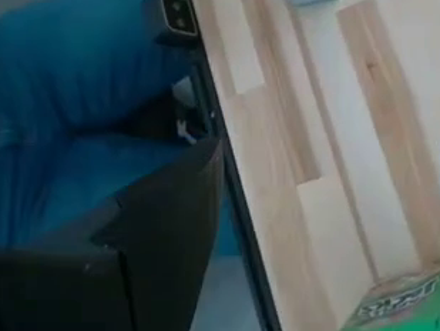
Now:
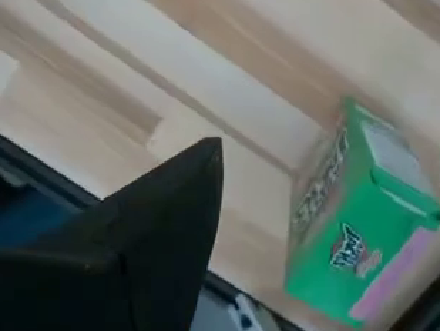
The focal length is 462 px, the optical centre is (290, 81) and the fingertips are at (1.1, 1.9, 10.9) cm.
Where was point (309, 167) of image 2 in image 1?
[393, 285]
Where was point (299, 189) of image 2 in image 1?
[376, 293]
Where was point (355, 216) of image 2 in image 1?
out of view
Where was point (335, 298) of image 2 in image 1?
out of view
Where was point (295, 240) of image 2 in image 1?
[355, 321]
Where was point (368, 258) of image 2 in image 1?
out of view
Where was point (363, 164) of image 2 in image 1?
[435, 310]
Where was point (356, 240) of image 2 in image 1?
out of view
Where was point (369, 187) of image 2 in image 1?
[430, 327]
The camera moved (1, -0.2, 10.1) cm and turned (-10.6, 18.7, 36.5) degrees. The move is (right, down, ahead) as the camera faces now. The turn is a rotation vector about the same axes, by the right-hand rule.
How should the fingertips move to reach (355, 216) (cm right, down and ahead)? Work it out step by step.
Match in image 1: out of view, so can't triangulate
Depth by eye ~ 19.6 cm
Right of the camera = (x - centre x) * depth / focal length = (355 - 290) * 19.6 / 462 = 2.8 cm
Down from the camera = (y - centre y) * depth / focal length = (216 - 81) * 19.6 / 462 = 5.7 cm
From the fingertips = (right, down, depth) - fingertips = (2.8, 5.7, 19.6) - (1.1, 1.9, 10.9) = (1.7, 3.8, 8.7) cm
Would closing now pinch that exact spot? no
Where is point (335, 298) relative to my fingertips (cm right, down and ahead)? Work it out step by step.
Match in image 1: out of view, so can't triangulate
Depth by eye ~ 20.7 cm
Right of the camera = (x - centre x) * depth / focal length = (335 - 290) * 20.7 / 462 = 2.0 cm
Down from the camera = (y - centre y) * depth / focal length = (298 - 81) * 20.7 / 462 = 9.7 cm
From the fingertips = (right, down, depth) - fingertips = (2.0, 9.7, 20.7) - (1.1, 1.9, 10.9) = (0.9, 7.8, 9.8) cm
Would closing now pinch that exact spot? no
